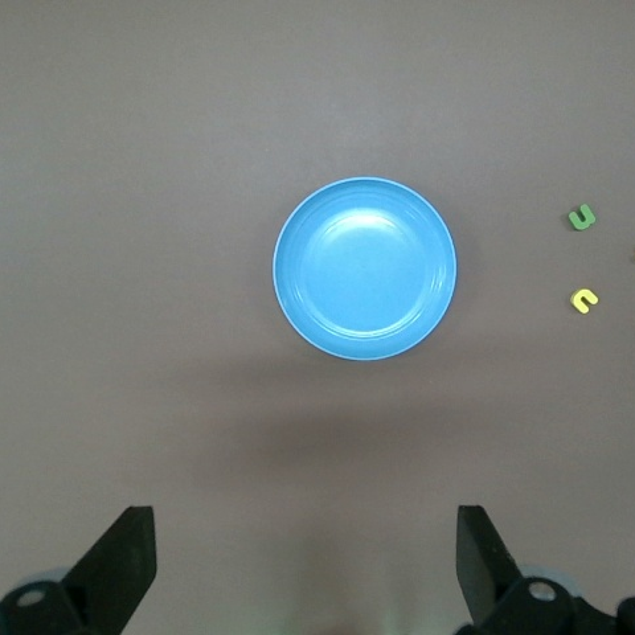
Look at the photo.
- would 10 inches of forward travel leave the gripper short of the round mid-blue plate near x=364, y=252
Answer in JSON.
- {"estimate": true}
- In this wrist-cam shot, is the round mid-blue plate on the left or the right side of the fingers? Answer in JSON.
- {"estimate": "right"}
